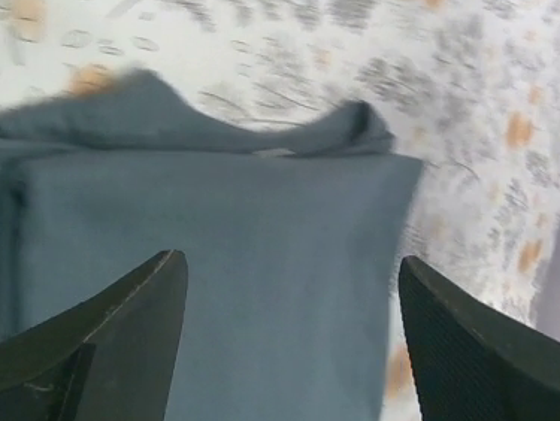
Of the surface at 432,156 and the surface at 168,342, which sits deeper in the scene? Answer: the surface at 432,156
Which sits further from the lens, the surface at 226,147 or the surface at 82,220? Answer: the surface at 226,147
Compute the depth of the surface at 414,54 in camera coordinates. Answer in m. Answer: around 0.403 m
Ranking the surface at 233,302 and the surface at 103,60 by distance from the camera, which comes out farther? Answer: the surface at 233,302
